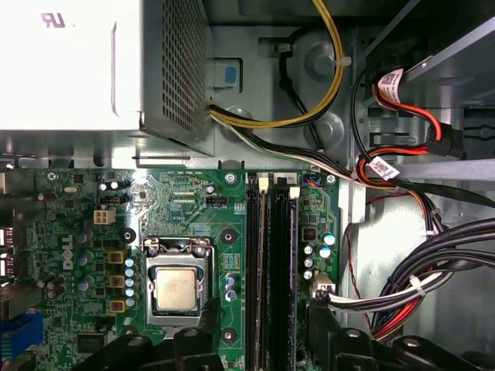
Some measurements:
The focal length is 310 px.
Edge to edge, how wide is the square silver processor at (x=175, y=286)? Tell me briefly. -> That'd be about 1.2 in.
Depth reading at the CPU socket at (x=179, y=262)? Tell me briefly. -> Roughly 8.7 in.
Find the distance between the green motherboard at (x=90, y=250) and the camera. Tell me briefly. -> The depth is 9.0 in.
